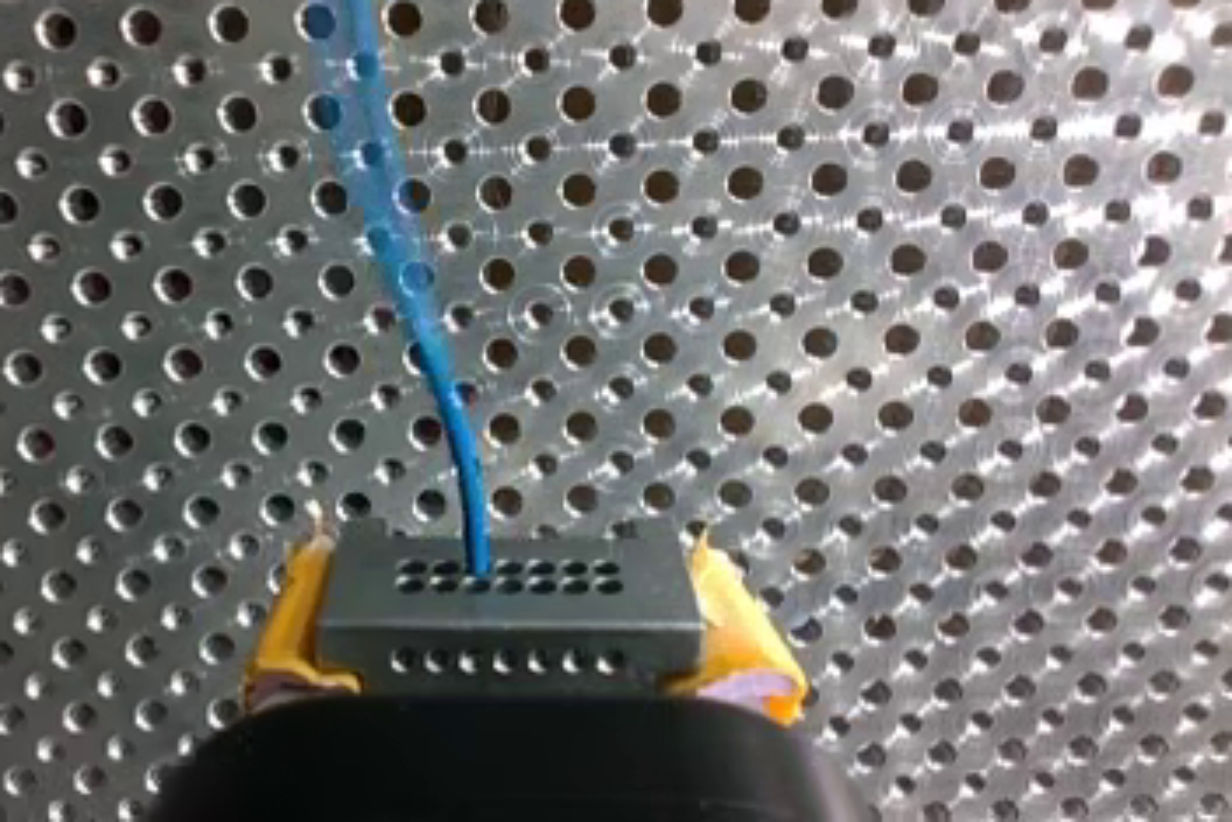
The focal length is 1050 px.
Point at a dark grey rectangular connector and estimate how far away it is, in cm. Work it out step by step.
Position in the image: (579, 620)
Edge pixels: (323, 606), (694, 606)
Size in pixels = 694 - 323 = 371 px
Real size ≈ 4.0 cm
Depth = focal length × real size / size in pixels = 1050 × 4.0 / 371 = 11.3 cm
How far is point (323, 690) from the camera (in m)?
0.11
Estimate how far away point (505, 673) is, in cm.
11.2
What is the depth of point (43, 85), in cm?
24.8
